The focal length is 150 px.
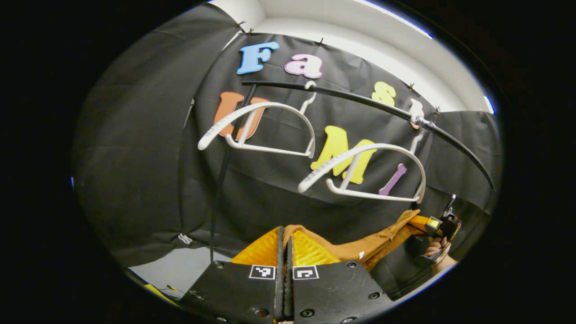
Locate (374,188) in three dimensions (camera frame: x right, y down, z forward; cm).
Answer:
(52.6, 17.1, 80.0)

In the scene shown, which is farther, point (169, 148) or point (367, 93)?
point (367, 93)

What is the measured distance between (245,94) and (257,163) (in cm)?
46.2

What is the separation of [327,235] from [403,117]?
0.930m

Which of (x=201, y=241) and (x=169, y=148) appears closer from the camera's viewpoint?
(x=169, y=148)

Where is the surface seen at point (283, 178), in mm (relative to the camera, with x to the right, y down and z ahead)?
(-41, 84, 774)

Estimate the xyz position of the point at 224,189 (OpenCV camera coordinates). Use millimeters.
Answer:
(-393, 165, 780)

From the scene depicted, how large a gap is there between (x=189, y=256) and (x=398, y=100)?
203.6 centimetres

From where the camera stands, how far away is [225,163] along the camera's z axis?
1.210 ft

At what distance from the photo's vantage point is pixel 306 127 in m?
0.745

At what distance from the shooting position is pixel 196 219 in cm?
81.0

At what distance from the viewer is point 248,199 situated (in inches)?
31.34

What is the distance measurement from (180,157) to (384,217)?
4.727 feet

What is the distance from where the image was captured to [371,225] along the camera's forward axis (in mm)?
842

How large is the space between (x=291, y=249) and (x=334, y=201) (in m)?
0.762

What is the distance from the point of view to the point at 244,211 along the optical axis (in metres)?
0.819

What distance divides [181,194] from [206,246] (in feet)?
2.012

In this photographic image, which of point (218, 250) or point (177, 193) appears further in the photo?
point (218, 250)

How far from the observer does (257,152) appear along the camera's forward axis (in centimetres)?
74.3

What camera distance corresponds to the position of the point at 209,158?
73.5 centimetres

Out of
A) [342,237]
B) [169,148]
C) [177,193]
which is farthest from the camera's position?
[342,237]

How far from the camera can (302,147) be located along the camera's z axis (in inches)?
30.09

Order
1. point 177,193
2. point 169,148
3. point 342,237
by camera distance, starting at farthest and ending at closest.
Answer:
point 342,237 → point 177,193 → point 169,148
